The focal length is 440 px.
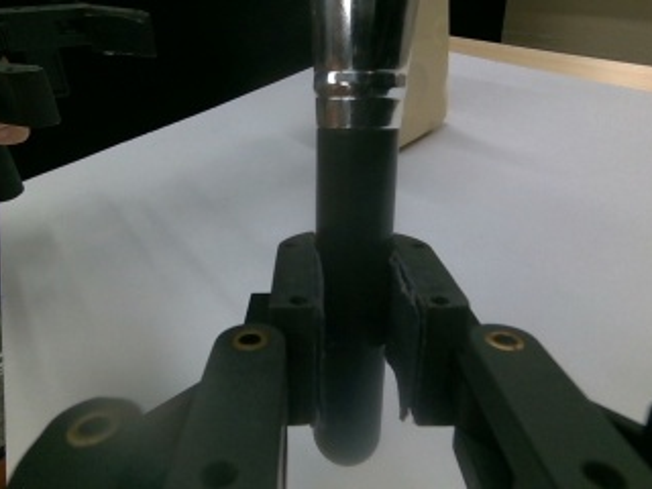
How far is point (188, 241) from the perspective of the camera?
0.315 metres

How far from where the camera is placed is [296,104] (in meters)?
0.474

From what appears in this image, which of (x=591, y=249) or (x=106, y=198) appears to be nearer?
(x=591, y=249)

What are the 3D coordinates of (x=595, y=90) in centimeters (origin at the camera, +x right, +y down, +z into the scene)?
(22.6, -12.9, 37.6)

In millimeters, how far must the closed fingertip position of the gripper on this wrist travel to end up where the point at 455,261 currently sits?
157

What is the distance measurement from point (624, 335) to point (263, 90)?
17.63 inches

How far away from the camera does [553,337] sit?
0.206 meters

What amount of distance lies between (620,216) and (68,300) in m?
0.345

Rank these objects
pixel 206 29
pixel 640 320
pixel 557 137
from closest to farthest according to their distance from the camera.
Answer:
pixel 640 320 → pixel 557 137 → pixel 206 29

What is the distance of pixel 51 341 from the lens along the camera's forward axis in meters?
0.260

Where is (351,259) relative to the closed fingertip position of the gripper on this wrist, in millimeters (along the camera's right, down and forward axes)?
(0, -4, -31)

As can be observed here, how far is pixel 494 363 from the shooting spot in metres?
0.063

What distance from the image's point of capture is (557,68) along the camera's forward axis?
18.82 inches

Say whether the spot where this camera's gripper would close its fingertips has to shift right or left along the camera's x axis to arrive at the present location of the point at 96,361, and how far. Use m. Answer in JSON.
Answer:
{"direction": "left", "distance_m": 0.133}

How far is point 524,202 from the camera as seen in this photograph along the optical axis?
0.283 m

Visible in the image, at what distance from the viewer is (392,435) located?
7.23 inches

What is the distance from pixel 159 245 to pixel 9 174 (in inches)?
4.04

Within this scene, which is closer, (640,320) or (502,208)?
(640,320)

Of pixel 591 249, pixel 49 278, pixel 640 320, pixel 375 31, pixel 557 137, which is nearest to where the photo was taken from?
pixel 375 31

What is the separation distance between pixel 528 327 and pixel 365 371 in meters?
0.150

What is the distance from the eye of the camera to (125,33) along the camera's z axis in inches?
9.65

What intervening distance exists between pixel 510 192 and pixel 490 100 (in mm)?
142

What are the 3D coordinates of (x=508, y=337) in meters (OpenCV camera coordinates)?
(0.028, 0.014, 0.070)

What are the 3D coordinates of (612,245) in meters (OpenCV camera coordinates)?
(0.154, 0.001, 0.242)

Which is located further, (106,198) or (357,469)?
(106,198)

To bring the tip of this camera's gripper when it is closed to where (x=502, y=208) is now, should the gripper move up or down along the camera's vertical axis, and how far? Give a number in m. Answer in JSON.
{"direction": "up", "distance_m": 0.029}

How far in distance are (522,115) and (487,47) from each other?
244 mm
